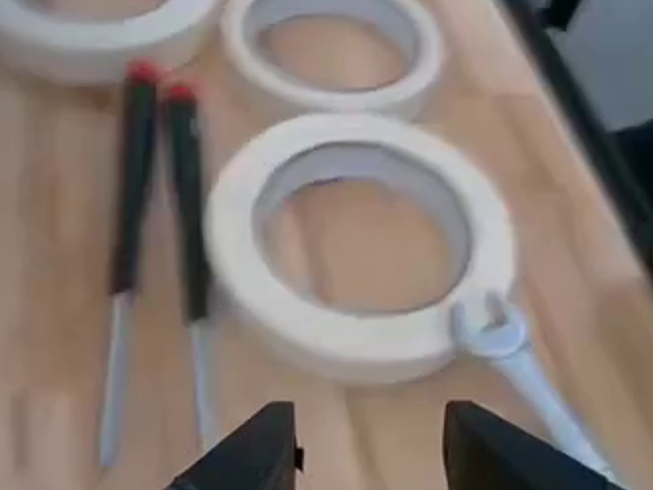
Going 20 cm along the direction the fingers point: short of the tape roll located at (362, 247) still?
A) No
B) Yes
A) No
